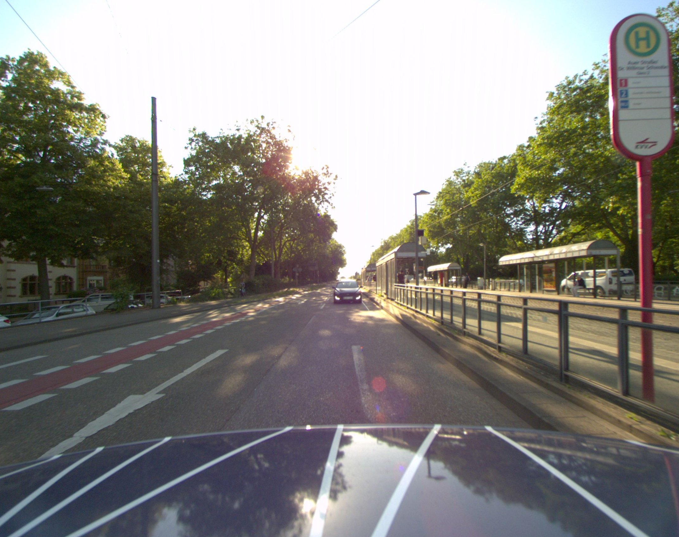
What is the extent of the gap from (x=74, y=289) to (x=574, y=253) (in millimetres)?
50907

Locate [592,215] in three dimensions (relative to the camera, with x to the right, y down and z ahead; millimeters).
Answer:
(26380, -5488, 30133)

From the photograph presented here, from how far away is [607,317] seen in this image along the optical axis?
11027mm

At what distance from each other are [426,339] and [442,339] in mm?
387

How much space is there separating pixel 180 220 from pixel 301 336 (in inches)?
978

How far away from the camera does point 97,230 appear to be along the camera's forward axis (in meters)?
23.6

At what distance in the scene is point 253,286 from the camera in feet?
101

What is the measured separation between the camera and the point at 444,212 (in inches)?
1984

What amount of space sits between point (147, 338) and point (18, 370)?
122 inches

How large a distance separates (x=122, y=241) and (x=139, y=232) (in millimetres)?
4618

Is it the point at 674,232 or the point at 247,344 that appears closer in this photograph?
the point at 247,344

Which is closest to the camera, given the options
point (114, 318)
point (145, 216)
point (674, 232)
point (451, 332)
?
point (451, 332)

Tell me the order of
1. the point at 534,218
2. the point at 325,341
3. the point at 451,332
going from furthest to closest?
the point at 534,218 → the point at 325,341 → the point at 451,332

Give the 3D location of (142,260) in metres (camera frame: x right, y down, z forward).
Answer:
(-18.40, -0.69, 26.99)

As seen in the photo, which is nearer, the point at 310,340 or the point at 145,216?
the point at 310,340

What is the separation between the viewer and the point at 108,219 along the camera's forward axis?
2222cm

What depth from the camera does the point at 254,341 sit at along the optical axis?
7971 millimetres

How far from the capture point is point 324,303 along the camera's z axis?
1901cm

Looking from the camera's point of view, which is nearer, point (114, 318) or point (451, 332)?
point (451, 332)

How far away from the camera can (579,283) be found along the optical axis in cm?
1649

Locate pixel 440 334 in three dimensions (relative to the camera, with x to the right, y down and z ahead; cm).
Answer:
(256, 166, 716)

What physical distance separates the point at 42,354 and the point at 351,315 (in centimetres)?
978

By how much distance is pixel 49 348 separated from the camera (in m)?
7.94
